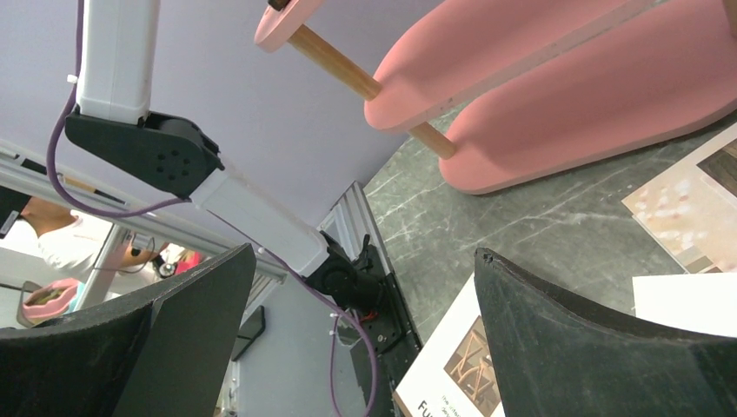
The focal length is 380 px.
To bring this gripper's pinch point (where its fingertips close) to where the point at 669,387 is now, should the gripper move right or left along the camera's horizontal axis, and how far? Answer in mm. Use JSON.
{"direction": "right", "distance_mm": 47}

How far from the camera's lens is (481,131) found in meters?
0.574

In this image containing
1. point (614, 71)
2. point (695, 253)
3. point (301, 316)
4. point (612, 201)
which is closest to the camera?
point (695, 253)

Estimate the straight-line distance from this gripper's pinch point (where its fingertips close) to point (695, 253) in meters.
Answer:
0.295

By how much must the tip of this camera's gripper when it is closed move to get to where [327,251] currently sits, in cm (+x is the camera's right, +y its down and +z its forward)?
(-6.2, 4.5, 38.5)

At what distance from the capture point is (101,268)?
90.3 centimetres

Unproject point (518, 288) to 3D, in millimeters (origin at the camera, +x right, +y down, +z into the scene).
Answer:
(39, 22, 101)

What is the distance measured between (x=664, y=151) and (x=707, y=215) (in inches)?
4.97

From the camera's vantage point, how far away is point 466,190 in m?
0.554

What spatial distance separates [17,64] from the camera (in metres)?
0.613

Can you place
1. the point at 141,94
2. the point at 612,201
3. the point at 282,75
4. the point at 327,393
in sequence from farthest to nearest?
the point at 282,75
the point at 327,393
the point at 612,201
the point at 141,94

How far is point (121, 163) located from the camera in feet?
1.210

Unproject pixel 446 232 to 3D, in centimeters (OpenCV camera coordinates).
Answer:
(10.9, 4.0, 58.2)

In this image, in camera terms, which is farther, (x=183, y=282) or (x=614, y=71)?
(x=614, y=71)

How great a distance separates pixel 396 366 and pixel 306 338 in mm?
263

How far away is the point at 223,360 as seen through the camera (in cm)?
12.2

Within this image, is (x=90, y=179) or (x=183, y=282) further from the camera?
(x=90, y=179)

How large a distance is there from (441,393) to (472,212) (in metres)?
0.254

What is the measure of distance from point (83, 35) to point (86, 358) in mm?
382

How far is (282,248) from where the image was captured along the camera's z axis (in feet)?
1.653

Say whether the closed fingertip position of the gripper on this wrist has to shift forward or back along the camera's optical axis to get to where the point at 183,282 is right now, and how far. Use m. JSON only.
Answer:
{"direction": "back", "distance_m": 0.048}

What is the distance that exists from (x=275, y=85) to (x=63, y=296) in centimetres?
257.8

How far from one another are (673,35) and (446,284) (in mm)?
398

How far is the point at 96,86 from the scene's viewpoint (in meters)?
0.344

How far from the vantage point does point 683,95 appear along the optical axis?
37.7cm

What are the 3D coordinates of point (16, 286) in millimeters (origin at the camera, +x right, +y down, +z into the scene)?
(-2395, 531, 2495)

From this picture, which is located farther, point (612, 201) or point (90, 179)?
point (90, 179)
